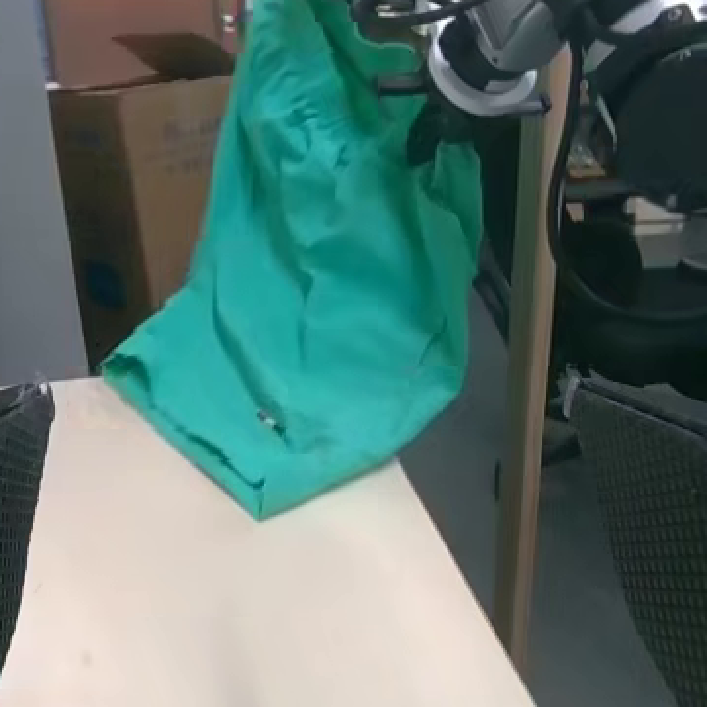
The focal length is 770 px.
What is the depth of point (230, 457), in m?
0.437
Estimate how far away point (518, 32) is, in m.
0.372
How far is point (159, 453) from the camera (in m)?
0.470
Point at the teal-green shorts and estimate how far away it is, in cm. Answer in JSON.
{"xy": [324, 257], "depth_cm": 48.8}
